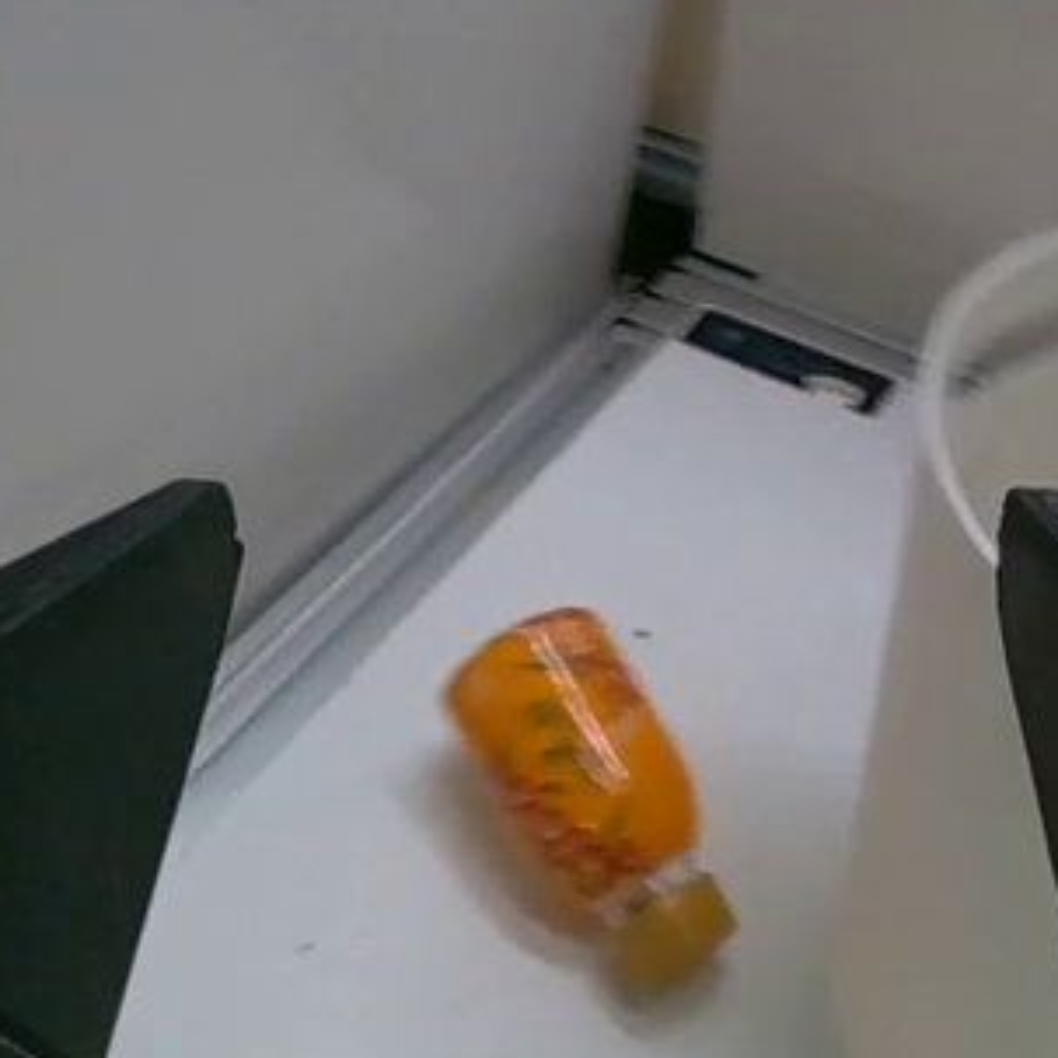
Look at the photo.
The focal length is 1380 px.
Along the camera's viewing axis, the small orange-yellow plastic bottle at column 549, row 707 is 17 inches out.
Tip to tip, the small orange-yellow plastic bottle at column 549, row 707 measures about 5 inches.
Side to side, the width of the small orange-yellow plastic bottle at column 549, row 707 is about 2 inches.
